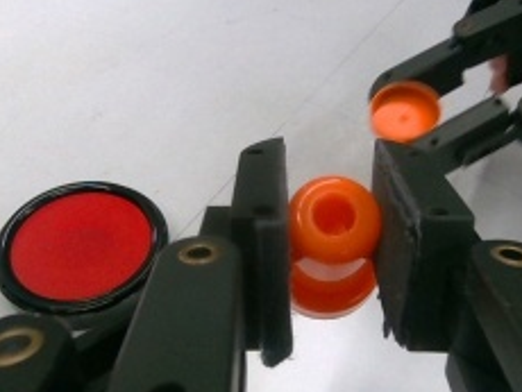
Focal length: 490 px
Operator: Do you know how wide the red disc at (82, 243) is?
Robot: 2.2in
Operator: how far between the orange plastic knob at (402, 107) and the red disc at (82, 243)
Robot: 5.5in
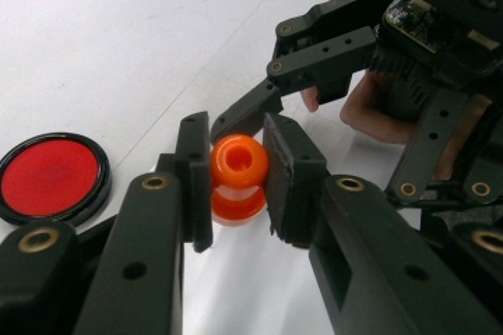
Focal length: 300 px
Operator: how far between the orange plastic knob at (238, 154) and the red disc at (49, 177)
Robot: 5.3in
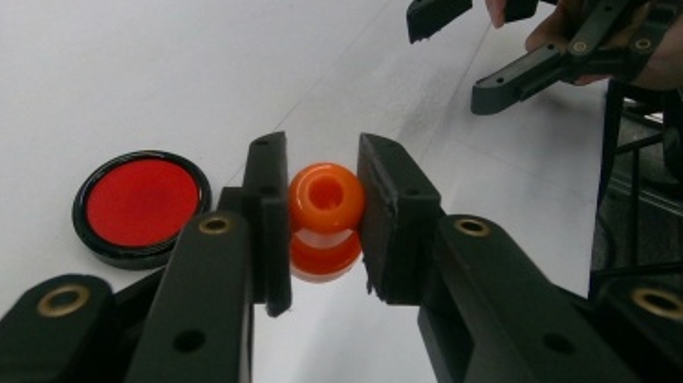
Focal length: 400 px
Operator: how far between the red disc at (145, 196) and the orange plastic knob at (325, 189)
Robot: 5.2in
